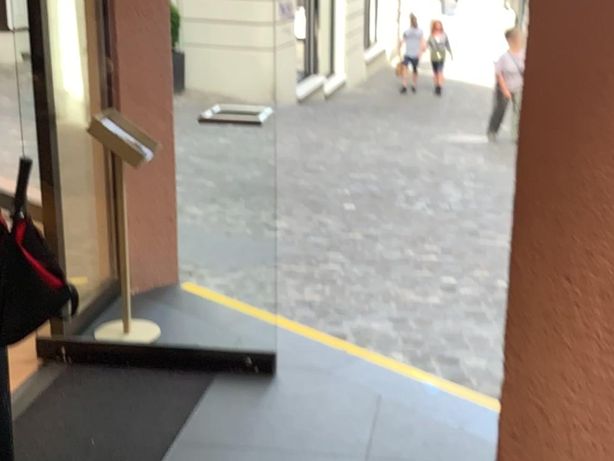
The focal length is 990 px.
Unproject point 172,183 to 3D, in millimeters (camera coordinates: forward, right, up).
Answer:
(4542, -610, 217)

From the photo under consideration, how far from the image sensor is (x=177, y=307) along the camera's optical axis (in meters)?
4.02

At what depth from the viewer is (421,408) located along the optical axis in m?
3.28

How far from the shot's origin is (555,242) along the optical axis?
207cm

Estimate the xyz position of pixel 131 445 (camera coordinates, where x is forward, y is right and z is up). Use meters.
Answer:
(3.04, -0.53, -0.65)

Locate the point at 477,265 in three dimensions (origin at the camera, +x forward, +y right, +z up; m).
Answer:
(4.86, 0.84, -0.18)

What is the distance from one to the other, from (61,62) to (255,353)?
5.24ft

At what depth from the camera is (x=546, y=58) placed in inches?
78.2

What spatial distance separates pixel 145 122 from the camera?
4345mm

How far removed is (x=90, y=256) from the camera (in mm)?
4269

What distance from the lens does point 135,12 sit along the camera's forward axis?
13.7ft

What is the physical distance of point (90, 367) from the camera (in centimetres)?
358

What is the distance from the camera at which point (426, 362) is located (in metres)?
3.85
